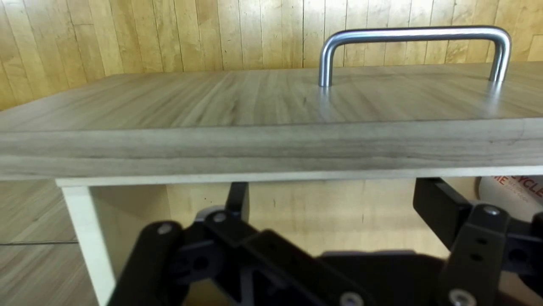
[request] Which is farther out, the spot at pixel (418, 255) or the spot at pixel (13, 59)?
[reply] spot at pixel (13, 59)
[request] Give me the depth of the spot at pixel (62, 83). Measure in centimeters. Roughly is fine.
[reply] 94
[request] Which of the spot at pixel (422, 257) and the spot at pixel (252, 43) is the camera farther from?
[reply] spot at pixel (252, 43)
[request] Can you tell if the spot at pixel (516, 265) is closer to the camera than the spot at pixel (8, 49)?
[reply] Yes.
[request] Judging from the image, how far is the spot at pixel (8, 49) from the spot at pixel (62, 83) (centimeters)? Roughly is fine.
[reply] 16
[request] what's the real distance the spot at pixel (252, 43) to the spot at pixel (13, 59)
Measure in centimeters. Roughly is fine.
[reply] 70
